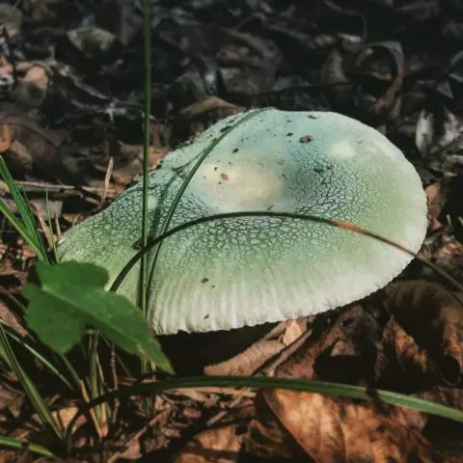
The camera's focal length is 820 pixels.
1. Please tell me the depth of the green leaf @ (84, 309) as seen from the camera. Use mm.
It's about 177 millimeters away.
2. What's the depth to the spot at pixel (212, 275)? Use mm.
It's roughly 226 millimeters from the lens.
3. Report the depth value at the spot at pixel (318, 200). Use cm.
Roughly 24.9 centimeters from the viewpoint.
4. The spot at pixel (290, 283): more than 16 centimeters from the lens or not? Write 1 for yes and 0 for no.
1
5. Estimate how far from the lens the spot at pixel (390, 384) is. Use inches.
10.3 inches.
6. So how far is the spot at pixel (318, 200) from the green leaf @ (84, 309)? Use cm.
I get 9.6 centimeters.
